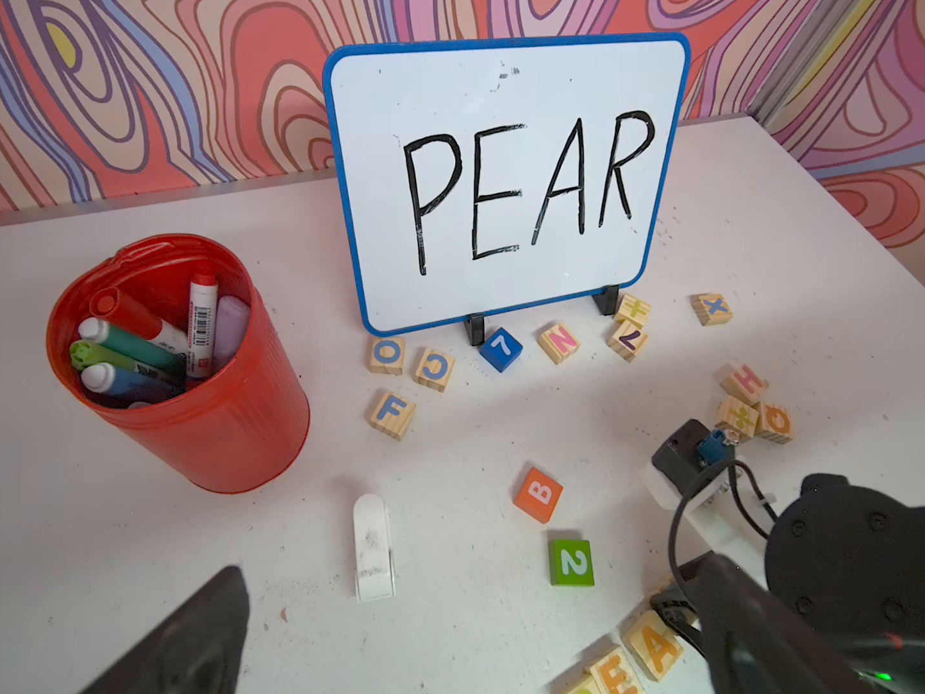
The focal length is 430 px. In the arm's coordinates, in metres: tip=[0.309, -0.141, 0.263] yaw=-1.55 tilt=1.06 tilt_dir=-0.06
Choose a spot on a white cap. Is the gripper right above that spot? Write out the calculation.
White cap: pixel (100, 374)
Where the gripper would land: (404, 634)
Gap right in the image ≈ -0.173 m
Gap up in the image ≈ 0.105 m
Image right, in the arm's axes = (cos(yaw), sin(yaw)) = (cos(-1.55), sin(-1.55)) = (0.021, -1.000)
Image up, in the arm's axes = (-sin(yaw), cos(yaw)) = (1.000, 0.021)
Move = gap right * image right + gap up * image up = -0.173 * (0.021, -1.000) + 0.105 * (1.000, 0.021) = (0.101, 0.175) m
New position = tip + move = (0.309, -0.141) + (0.101, 0.175) = (0.410, 0.034) m
Length of the move = sqrt(0.101^2 + 0.175^2) = 0.202 m
Lined up (within 0.02 m)? 0.202 >= 0.02, so no
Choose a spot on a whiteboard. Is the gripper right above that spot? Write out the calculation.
Whiteboard: pixel (493, 142)
Where the gripper would land: (404, 634)
Gap right in the image ≈ 0.044 m
Gap up in the image ≈ 0.309 m
Image right, in the arm's axes = (cos(yaw), sin(yaw)) = (cos(-1.55), sin(-1.55)) = (0.021, -1.000)
Image up, in the arm's axes = (-sin(yaw), cos(yaw)) = (1.000, 0.021)
Move = gap right * image right + gap up * image up = 0.044 * (0.021, -1.000) + 0.309 * (1.000, 0.021) = (0.310, -0.038) m
New position = tip + move = (0.309, -0.141) + (0.310, -0.038) = (0.619, -0.179) m
Length of the move = sqrt(0.310^2 + (-0.038)^2) = 0.312 m
Lined up (within 0.02 m)? 0.312 >= 0.02, so no
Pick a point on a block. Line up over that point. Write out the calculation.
Block: pixel (540, 492)
Where the gripper would land: (404, 634)
Gap right in the image ≈ 0.104 m
Gap up in the image ≈ 0.092 m
Image right, in the arm's axes = (cos(yaw), sin(yaw)) = (cos(-1.55), sin(-1.55)) = (0.021, -1.000)
Image up, in the arm's axes = (-sin(yaw), cos(yaw)) = (1.000, 0.021)
Move = gap right * image right + gap up * image up = 0.104 * (0.021, -1.000) + 0.092 * (1.000, 0.021) = (0.094, -0.102) m
New position = tip + move = (0.309, -0.141) + (0.094, -0.102) = (0.403, -0.243) m
Length of the move = sqrt(0.094^2 + (-0.102)^2) = 0.139 m
Lined up before moving (within 0.02 m)? 0.139 >= 0.02, so no
